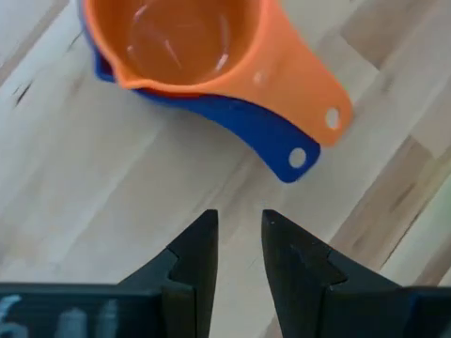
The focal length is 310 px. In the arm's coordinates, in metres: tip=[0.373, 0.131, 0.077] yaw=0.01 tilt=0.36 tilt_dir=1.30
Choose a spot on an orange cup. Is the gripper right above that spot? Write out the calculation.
Orange cup: pixel (194, 42)
Where the gripper would land: (218, 200)
Offset right in the image ≈ -0.015 m
Offset up in the image ≈ 0.097 m
Image right, in the arm's axes = (cos(yaw), sin(yaw)) = (cos(0.01), sin(0.01)) = (1.000, 0.010)
Image up, in the arm's axes = (-sin(yaw), cos(yaw)) = (-0.010, 1.000)
Move = offset right · image right + offset up · image up = -0.015 · (1.000, 0.010) + 0.097 · (-0.010, 1.000) = (-0.016, 0.097) m
New position = tip + move = (0.373, 0.131) + (-0.016, 0.097) = (0.357, 0.228) m
Distance to move = √((-0.016)² + 0.097²) = 0.098 m
Lined up (within 0.02 m)? 0.098 ≥ 0.02, so no
